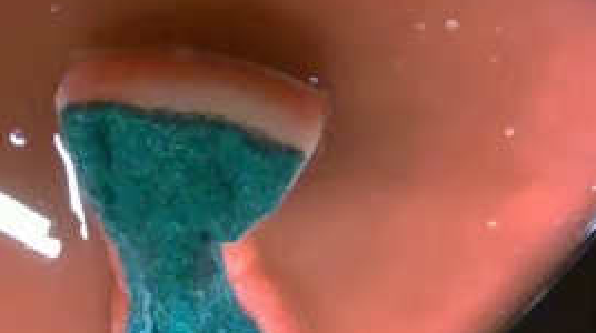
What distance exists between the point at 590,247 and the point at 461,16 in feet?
0.23

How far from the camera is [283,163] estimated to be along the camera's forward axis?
0.465 ft

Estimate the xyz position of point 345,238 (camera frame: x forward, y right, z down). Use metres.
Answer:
(0.181, 0.012, 0.018)

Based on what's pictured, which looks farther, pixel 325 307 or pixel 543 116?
pixel 325 307

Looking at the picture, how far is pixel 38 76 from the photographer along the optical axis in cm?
15.7

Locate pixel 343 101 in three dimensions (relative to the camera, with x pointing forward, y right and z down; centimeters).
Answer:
(16.4, 1.0, -1.5)

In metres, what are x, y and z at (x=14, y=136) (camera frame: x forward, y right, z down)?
(0.163, -0.065, -0.007)

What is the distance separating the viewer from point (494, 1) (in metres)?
0.15

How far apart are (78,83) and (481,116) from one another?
0.294 ft

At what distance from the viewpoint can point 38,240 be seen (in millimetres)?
177

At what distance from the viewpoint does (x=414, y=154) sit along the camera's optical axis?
171 mm

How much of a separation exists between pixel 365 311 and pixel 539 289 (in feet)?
0.15

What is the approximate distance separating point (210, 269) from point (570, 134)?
8.9 centimetres

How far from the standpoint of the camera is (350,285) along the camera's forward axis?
187mm

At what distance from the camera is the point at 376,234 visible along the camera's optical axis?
0.18 m

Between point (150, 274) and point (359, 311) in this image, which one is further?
point (359, 311)

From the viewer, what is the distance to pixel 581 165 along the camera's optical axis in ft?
0.57

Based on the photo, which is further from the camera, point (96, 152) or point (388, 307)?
point (388, 307)

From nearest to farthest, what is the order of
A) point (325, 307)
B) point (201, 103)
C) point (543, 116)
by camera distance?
point (201, 103)
point (543, 116)
point (325, 307)

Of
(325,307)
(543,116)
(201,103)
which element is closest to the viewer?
(201,103)

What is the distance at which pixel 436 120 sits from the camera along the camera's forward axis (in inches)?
6.58

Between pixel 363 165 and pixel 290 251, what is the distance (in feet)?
0.10

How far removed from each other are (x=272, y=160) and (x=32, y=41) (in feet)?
0.20
